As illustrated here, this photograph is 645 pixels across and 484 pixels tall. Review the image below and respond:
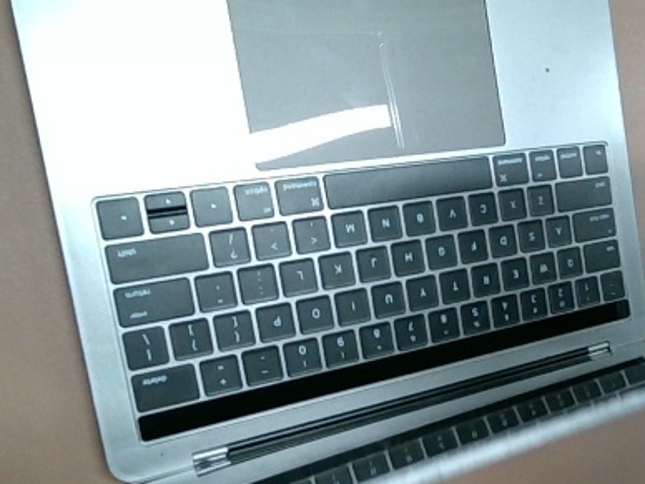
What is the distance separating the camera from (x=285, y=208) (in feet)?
0.989

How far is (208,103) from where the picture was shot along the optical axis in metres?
0.294

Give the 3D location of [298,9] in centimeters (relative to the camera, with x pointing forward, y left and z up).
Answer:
(30.9, 1.0, 10.6)

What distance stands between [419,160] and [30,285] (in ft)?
0.603

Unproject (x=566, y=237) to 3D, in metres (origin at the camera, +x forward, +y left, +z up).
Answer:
(0.350, -0.136, 0.003)

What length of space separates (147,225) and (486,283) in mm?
170

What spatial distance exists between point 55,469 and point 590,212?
0.298 m

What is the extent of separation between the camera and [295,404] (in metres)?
0.297

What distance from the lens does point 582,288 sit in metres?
0.352

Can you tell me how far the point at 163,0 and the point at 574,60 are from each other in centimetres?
21.9

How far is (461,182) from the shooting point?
1.086 ft

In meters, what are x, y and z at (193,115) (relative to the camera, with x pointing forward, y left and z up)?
(0.292, 0.055, 0.054)

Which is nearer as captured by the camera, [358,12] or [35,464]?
[35,464]

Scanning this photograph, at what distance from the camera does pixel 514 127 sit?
0.343 meters

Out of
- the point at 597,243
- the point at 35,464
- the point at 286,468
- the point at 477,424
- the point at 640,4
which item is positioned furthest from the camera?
the point at 640,4

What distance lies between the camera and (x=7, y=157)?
273 millimetres

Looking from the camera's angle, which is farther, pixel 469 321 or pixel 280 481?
pixel 469 321

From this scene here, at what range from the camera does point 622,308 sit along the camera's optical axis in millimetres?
361

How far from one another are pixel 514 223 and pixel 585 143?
0.068 m

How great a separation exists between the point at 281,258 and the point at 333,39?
107 millimetres

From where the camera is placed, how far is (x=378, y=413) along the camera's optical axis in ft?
1.018

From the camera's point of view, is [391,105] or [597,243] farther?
[597,243]

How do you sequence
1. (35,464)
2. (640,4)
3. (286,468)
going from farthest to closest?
(640,4), (286,468), (35,464)
